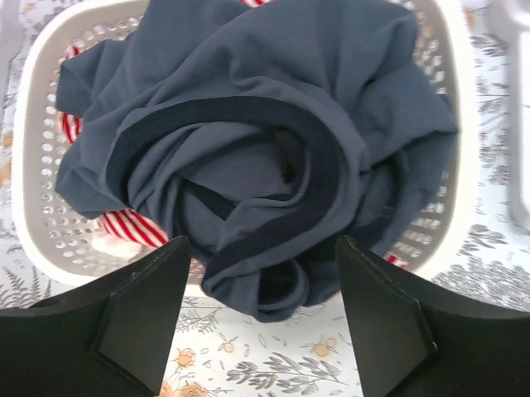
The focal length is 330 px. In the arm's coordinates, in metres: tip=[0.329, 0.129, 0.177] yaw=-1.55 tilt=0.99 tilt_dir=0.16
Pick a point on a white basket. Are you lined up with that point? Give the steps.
White basket: at (52, 231)
Spot straight below the gripper: (275, 242)
Offset right in the image ≈ -0.214 m
Offset up in the image ≈ 0.007 m
Image right, in the arm's axes = (cos(yaw), sin(yaw)) = (cos(-1.55), sin(-1.55)) = (0.021, -1.000)
Image up, in the arm's axes = (-sin(yaw), cos(yaw)) = (1.000, 0.021)
Move = offset right × image right + offset up × image up = -0.214 × (0.021, -1.000) + 0.007 × (1.000, 0.021) = (0.003, 0.214) m
Target = tip + move = (0.329, 0.129) + (0.003, 0.214) = (0.332, 0.343) m
Distance to move = √(0.003² + 0.214²) = 0.214 m
Lined up (within 0.02 m)? 0.214 ≥ 0.02, so no
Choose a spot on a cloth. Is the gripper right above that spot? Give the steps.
Cloth: at (263, 131)
Spot straight below the gripper: (275, 242)
Offset right in the image ≈ -0.011 m
Offset up in the image ≈ 0.069 m
Image right, in the arm's axes = (cos(yaw), sin(yaw)) = (cos(-1.55), sin(-1.55)) = (0.021, -1.000)
Image up, in the arm's axes = (-sin(yaw), cos(yaw)) = (1.000, 0.021)
Move = offset right × image right + offset up × image up = -0.011 × (0.021, -1.000) + 0.069 × (1.000, 0.021) = (0.069, 0.012) m
Target = tip + move = (0.329, 0.129) + (0.069, 0.012) = (0.398, 0.141) m
Distance to move = √(0.069² + 0.012²) = 0.070 m
Lined up (within 0.02 m)? 0.070 ≥ 0.02, so no
